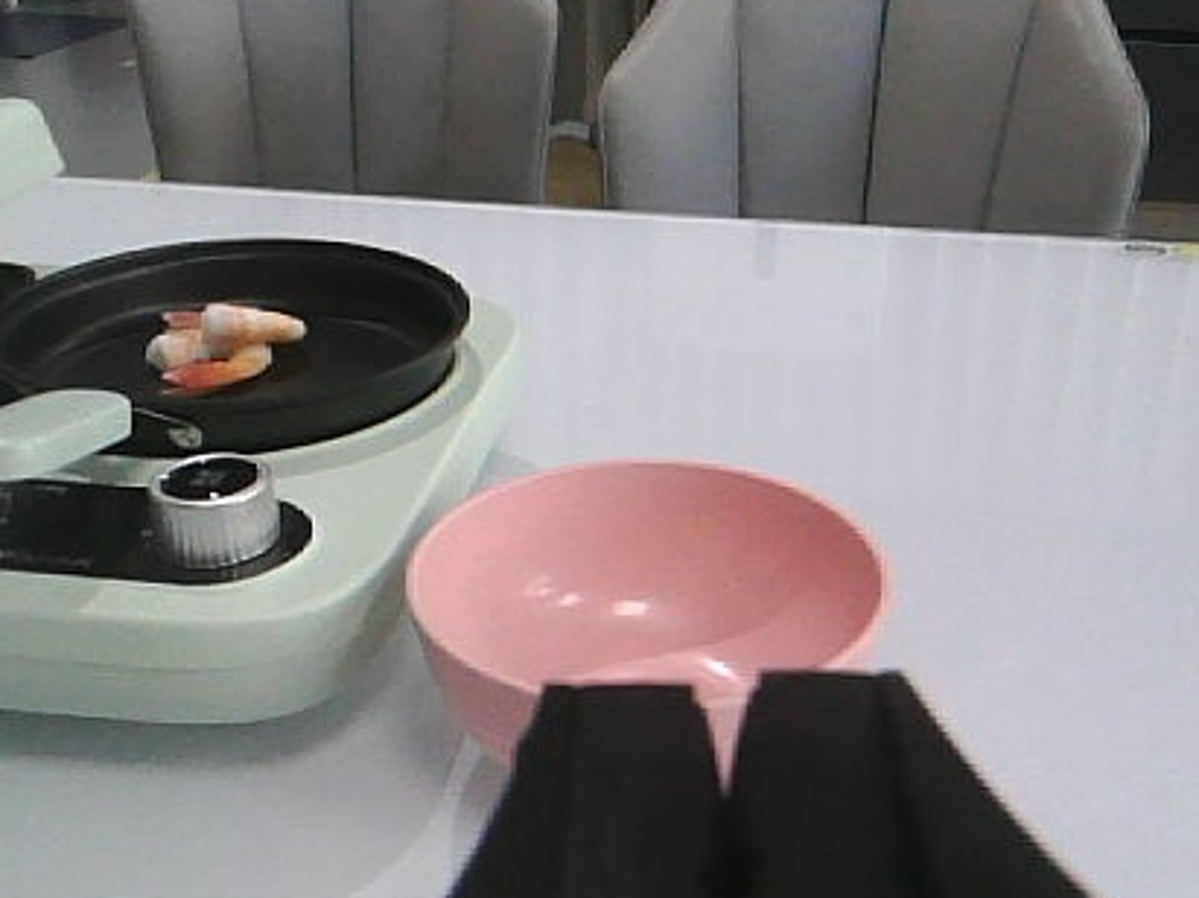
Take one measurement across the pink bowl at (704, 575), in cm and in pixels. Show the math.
Physical size: about 12.5 cm
Edges: (411, 603), (877, 622)
Apparent size = sqrt((877 - 411)^2 + (622 - 603)^2) = 466 px
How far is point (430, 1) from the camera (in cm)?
177.3
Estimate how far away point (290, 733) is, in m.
0.421
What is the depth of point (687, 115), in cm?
131.5
